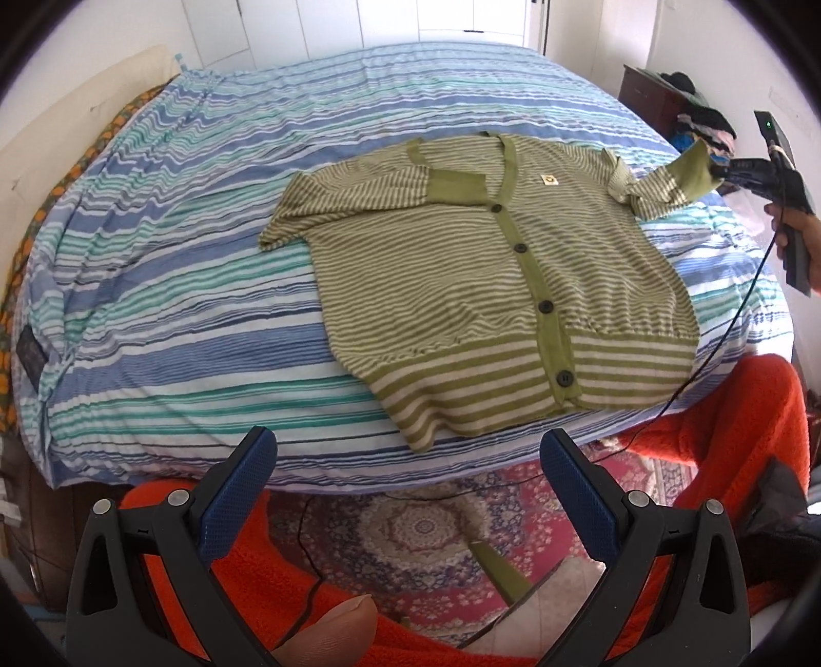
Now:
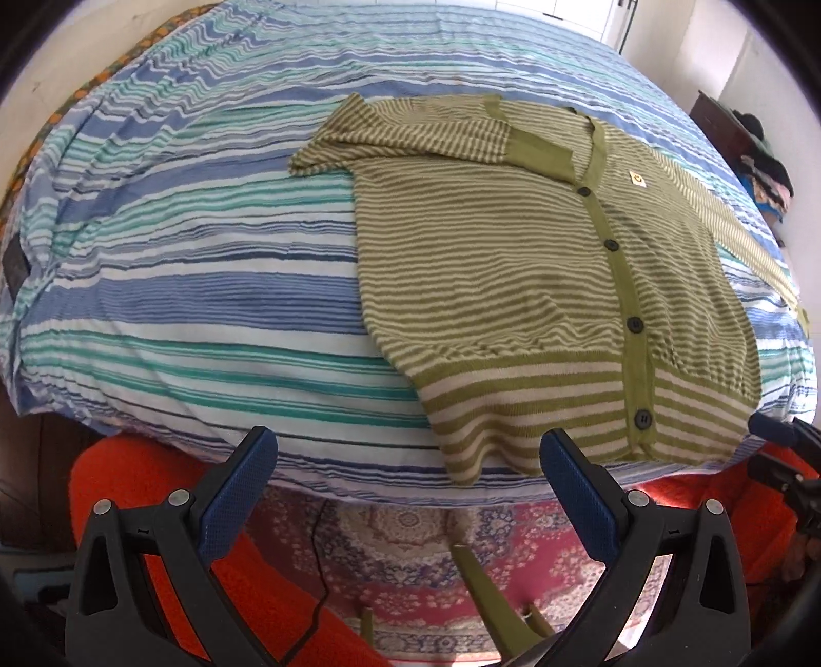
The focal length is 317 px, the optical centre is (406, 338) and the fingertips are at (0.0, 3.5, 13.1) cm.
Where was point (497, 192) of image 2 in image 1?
[422, 230]
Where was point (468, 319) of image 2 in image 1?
[406, 335]
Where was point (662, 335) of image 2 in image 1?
[572, 308]
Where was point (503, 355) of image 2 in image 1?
[428, 353]
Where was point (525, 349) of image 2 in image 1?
[446, 345]
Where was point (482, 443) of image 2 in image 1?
[428, 419]
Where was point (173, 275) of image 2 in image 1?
[185, 344]
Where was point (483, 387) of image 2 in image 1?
[414, 376]
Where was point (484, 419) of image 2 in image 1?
[422, 400]
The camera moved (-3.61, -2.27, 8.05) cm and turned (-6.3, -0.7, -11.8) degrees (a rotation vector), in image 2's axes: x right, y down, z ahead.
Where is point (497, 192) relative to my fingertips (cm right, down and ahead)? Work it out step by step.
In image 1: (422, 230)
Lens distortion: too large to triangulate
Depth ≈ 27.6 cm
Right of the camera ≈ 8.9 cm
Down from the camera ≈ -14.3 cm
From the fingertips = (right, down, depth) - fingertips = (8.9, -14.3, 27.6) - (0.0, 3.5, 13.1) = (8.9, -17.8, 14.5) cm
Between the fingers? no
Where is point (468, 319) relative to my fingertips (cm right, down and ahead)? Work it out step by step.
In image 1: (406, 335)
Lens distortion: small
With the camera's turn undone = (406, 335) rotated by (6.3, 0.7, 11.8) degrees = (414, 301)
Disparity in x = 414 - 468 = -54 px
Pixels from centre = 414 - 406 = 8 px
Depth = (focal length * move right - pixels from centre * move ahead) / disparity = (317 * (-3.61) - 8 * 8.05) / (-54) = (-1144.37 - 64.4) / (-54) = -1208.77 / (-54) = 22.4 cm
Right of the camera = (x - centre x) * depth / focal length = (468 - 406) * 22.4 / 317 = 4.4 cm
Down from the camera = (y - centre y) * depth / focal length = (319 - 338) * 22.4 / 317 = -1.3 cm
From the fingertips = (right, down, depth) - fingertips = (4.4, -1.3, 22.4) - (0.0, 3.5, 13.1) = (4.4, -4.8, 9.3) cm
Between the fingers? no
